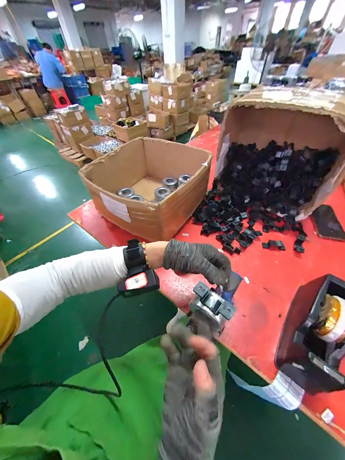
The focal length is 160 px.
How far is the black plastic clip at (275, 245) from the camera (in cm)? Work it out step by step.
Opposite edges: (261, 244), (285, 246)
Physical size ~ 7.0 cm
Size in the image = sqrt((285 - 261)**2 + (246 - 244)**2) = 24 px
Depth = focal length * physical size / size in the image = 160 * 7.0 / 24 = 46.7 cm
